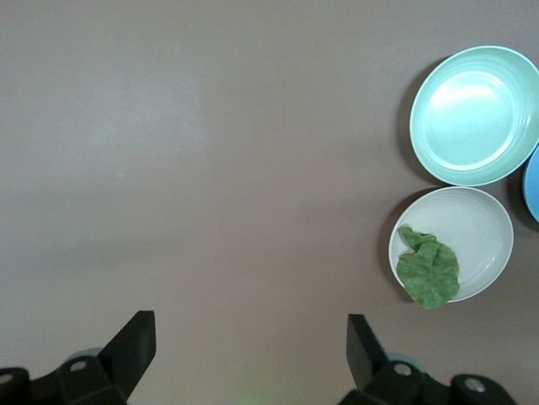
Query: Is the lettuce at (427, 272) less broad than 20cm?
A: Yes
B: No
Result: A
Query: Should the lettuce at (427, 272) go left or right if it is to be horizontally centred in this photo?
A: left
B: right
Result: A
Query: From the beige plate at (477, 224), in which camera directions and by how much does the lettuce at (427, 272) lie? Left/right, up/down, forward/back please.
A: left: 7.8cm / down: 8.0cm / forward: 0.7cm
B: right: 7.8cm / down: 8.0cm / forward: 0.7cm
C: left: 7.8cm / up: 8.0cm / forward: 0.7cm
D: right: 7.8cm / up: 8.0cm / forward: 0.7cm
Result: A
